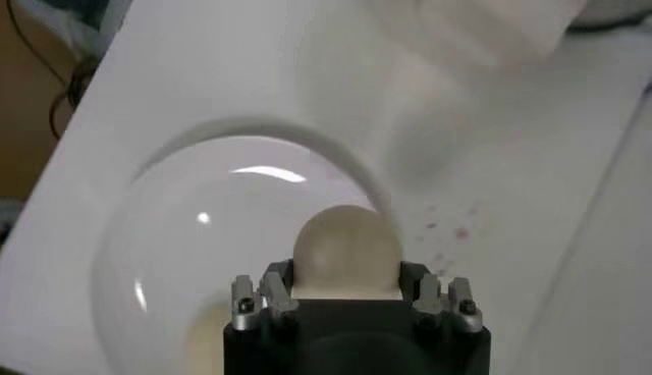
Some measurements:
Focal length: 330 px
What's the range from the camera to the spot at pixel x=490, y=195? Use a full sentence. The spot at pixel x=490, y=195 has a depth from the camera of 17.5 inches.
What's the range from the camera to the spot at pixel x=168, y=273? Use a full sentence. The spot at pixel x=168, y=273 has a depth from the camera of 15.1 inches.
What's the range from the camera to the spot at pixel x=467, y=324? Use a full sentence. The spot at pixel x=467, y=324 has a depth from the camera of 5.7 inches.
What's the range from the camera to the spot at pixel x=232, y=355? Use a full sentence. The spot at pixel x=232, y=355 has a depth from the camera of 5.2 inches.
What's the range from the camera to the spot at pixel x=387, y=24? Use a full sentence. The spot at pixel x=387, y=24 has a depth from the camera of 15.9 inches.
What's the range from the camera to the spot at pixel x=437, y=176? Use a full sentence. The spot at pixel x=437, y=176 has a depth from the camera of 16.9 inches.
